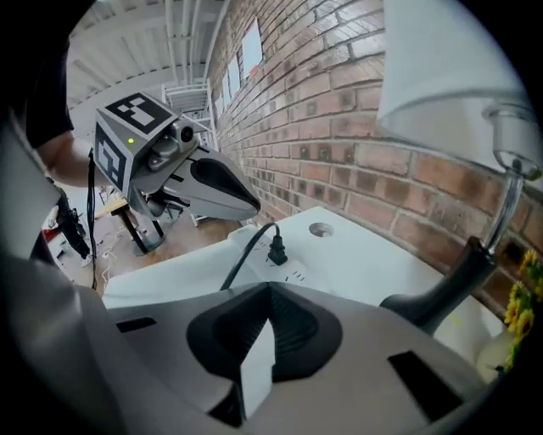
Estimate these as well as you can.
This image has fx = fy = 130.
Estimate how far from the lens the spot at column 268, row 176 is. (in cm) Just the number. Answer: 62.0
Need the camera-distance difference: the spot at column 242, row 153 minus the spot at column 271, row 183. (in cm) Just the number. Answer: 23.1
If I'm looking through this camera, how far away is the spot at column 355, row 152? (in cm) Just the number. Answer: 23.8
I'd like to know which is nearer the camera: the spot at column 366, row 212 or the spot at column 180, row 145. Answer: spot at column 180, row 145
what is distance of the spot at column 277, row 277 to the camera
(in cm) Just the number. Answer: 15.7
